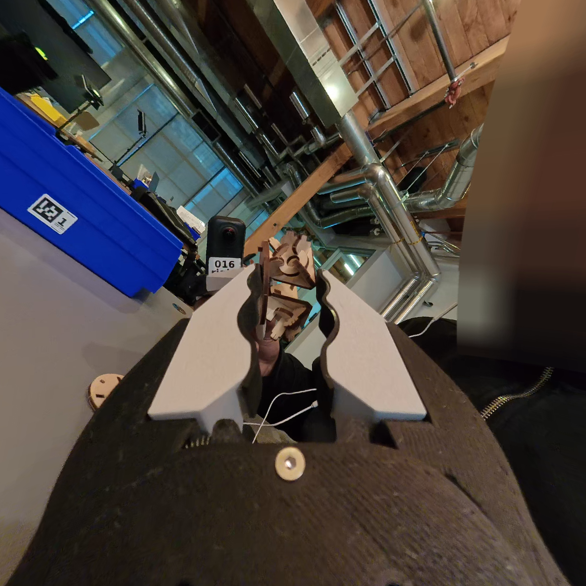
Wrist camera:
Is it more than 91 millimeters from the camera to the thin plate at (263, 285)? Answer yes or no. Yes
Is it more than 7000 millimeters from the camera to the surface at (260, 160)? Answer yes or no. No
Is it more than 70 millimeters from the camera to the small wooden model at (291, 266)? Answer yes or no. Yes
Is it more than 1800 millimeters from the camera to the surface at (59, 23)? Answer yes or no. Yes
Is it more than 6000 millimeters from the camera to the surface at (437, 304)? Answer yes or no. No
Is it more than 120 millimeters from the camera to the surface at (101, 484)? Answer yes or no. No
